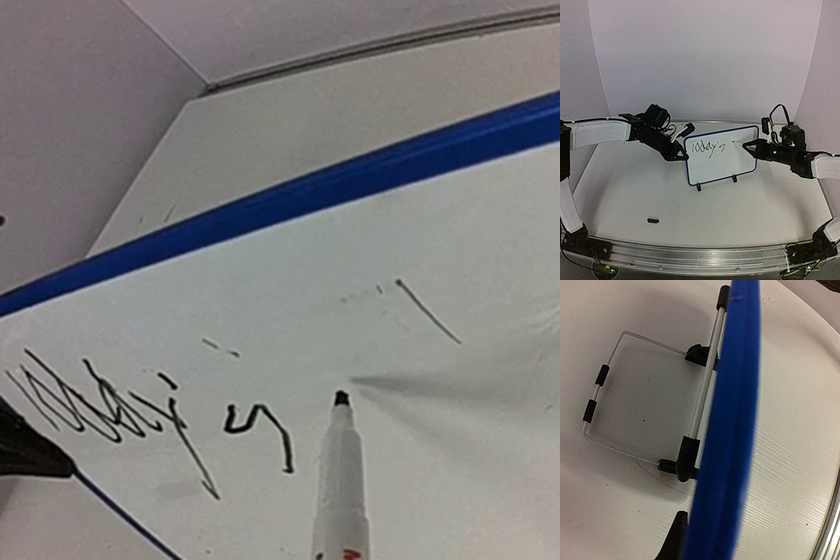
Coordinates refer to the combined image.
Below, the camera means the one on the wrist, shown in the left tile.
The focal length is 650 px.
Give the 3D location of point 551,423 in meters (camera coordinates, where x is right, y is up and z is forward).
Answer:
(0.058, -0.031, 0.128)

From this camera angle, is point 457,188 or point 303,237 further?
point 303,237

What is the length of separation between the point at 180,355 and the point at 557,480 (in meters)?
0.10

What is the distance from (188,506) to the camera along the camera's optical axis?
0.25m

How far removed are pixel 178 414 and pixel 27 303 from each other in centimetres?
5.8

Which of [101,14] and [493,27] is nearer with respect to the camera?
[493,27]

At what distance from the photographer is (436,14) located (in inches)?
22.60

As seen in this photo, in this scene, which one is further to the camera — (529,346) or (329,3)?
(329,3)

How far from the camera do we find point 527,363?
0.12m

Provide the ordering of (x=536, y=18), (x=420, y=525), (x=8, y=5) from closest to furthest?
(x=420, y=525) < (x=536, y=18) < (x=8, y=5)

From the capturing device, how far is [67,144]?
79.7 cm

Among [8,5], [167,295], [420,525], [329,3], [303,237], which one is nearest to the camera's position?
[303,237]

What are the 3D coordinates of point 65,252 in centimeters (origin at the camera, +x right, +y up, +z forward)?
(-27.8, 3.7, 80.9)

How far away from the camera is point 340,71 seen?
0.64m

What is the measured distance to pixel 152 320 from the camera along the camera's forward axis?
0.16m

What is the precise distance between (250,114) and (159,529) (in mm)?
531

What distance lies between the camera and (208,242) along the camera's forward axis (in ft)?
0.44

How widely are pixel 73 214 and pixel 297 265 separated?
741 millimetres

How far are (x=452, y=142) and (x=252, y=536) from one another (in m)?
0.19

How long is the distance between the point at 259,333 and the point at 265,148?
517mm

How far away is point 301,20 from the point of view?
683 millimetres

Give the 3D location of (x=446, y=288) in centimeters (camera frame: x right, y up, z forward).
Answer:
(3.0, -0.1, 11.5)

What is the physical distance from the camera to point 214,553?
0.28 meters
